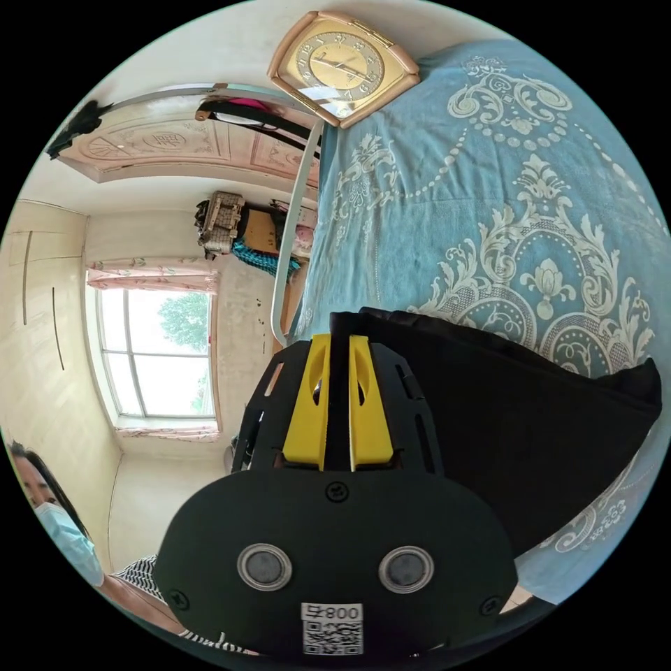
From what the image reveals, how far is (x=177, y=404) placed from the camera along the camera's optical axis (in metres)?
2.296

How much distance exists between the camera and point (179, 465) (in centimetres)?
226.4

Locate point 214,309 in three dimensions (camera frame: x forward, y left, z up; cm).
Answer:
(204.5, 146.2, 35.8)

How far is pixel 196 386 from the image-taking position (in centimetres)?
237.3

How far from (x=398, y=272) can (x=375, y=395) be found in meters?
0.237

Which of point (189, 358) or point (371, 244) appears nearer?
point (371, 244)

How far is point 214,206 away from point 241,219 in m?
0.270

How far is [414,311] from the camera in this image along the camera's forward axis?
24.7 centimetres

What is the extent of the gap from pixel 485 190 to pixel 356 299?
26.8cm

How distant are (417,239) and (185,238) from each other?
2423mm

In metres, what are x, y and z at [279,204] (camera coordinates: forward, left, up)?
(1.380, 0.491, 1.141)

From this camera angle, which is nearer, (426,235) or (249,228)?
(426,235)

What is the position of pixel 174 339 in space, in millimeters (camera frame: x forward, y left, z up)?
(2039, 2144, 12)

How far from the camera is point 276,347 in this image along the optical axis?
2.536 metres

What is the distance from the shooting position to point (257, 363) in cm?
253.2

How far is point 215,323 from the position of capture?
83.06 inches

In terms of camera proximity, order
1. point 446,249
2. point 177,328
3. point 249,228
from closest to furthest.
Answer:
point 446,249
point 249,228
point 177,328

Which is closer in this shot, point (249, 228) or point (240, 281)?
point (249, 228)

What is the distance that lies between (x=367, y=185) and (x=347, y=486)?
45.2 centimetres

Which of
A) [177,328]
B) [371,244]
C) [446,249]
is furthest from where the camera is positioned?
[177,328]

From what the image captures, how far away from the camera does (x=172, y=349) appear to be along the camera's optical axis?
81.53 inches

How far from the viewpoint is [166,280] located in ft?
5.300

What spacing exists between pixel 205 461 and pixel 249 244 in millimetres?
3480
